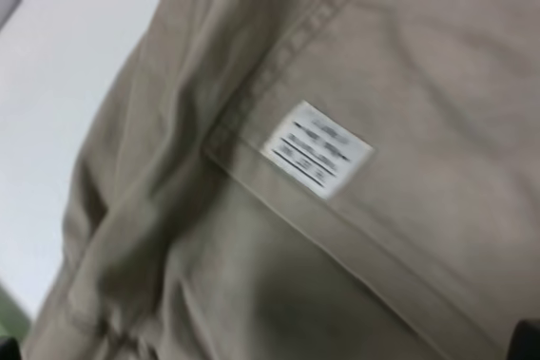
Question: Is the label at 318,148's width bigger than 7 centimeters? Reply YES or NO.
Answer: NO

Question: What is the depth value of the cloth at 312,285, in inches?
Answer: 8.1 inches

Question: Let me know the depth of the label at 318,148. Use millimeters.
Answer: 218 millimeters

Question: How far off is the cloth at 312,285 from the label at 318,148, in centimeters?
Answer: 5.2 centimeters

